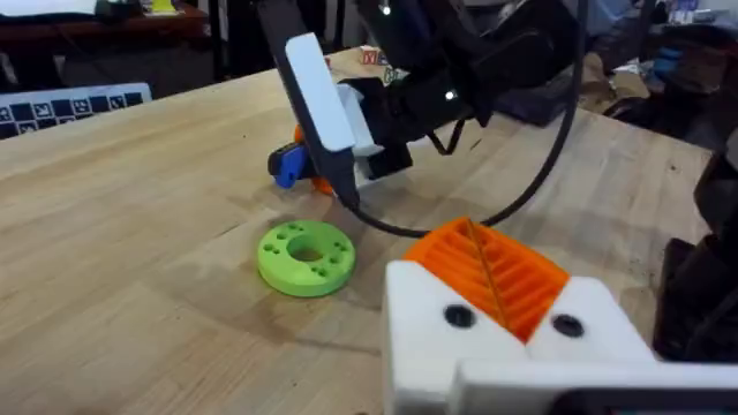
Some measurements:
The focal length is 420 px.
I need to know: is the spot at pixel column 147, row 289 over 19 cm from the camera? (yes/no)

yes

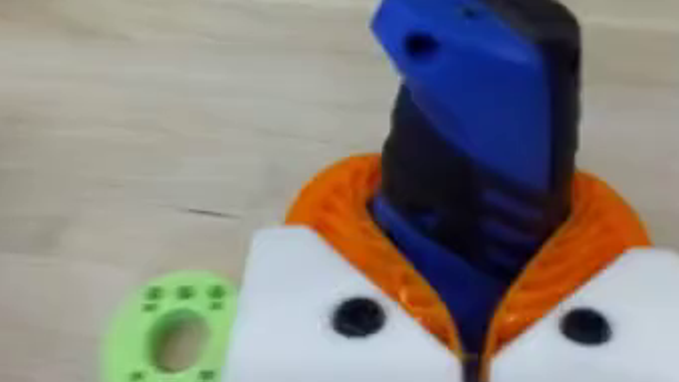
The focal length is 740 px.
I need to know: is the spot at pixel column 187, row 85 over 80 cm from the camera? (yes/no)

no

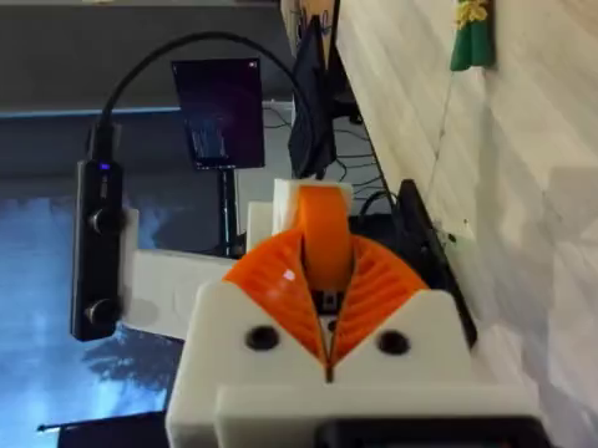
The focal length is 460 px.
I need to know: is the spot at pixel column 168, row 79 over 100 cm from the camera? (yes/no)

yes

